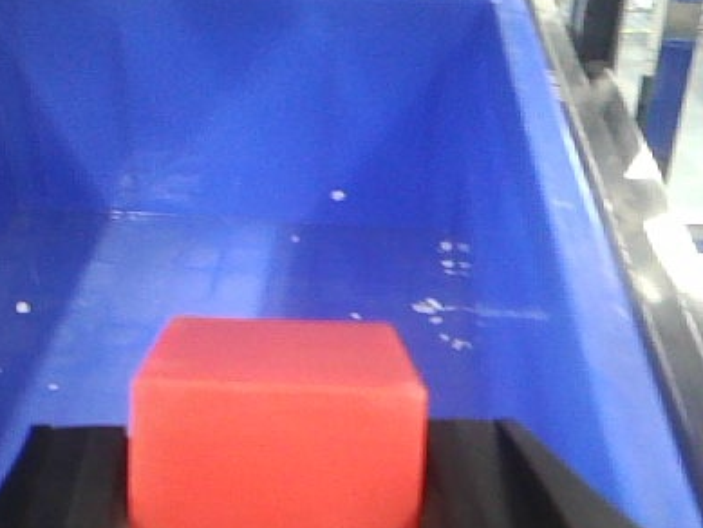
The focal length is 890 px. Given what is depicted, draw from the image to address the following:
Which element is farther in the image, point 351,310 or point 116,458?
point 351,310

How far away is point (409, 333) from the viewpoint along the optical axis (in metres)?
0.524

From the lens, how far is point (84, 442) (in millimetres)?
104

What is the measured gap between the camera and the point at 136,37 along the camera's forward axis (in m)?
0.539

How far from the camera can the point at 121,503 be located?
0.101 meters

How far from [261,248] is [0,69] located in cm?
20.1

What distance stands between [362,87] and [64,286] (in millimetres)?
222

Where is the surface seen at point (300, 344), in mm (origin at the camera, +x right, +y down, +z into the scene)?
(-7, 11, 119)

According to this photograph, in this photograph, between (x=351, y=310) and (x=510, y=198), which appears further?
(x=351, y=310)

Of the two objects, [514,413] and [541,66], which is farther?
[541,66]

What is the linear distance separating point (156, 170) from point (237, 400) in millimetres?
509

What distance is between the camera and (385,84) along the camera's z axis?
1.806ft

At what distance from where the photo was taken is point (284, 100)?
558 millimetres

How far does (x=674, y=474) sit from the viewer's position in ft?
0.789

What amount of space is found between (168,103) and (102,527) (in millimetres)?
498

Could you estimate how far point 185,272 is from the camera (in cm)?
56.1

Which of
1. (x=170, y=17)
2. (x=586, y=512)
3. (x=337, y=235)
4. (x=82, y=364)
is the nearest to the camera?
(x=586, y=512)

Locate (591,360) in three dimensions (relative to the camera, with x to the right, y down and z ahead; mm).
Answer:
(70, 28, 275)

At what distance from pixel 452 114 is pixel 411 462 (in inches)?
18.47

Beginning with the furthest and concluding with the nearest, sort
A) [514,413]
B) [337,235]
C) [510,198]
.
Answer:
[337,235] → [510,198] → [514,413]

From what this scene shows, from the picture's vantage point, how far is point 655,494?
0.235 meters

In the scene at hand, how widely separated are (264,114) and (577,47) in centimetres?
42.6

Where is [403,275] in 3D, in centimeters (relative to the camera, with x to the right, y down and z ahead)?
(3.3, 0.7, 56.7)
